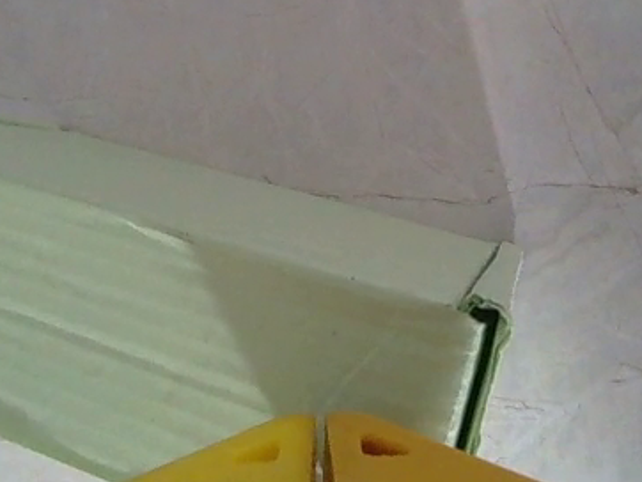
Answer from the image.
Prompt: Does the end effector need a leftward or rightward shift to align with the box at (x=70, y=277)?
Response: left

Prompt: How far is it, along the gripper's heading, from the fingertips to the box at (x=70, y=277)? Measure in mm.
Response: 23

